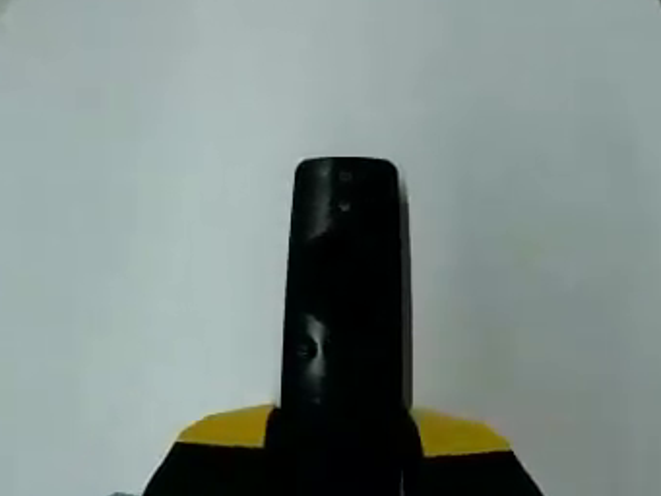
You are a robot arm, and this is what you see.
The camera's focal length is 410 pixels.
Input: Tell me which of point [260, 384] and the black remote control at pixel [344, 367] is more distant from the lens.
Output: point [260, 384]
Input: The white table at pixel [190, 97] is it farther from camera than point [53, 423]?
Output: yes
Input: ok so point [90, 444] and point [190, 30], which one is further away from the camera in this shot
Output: point [190, 30]
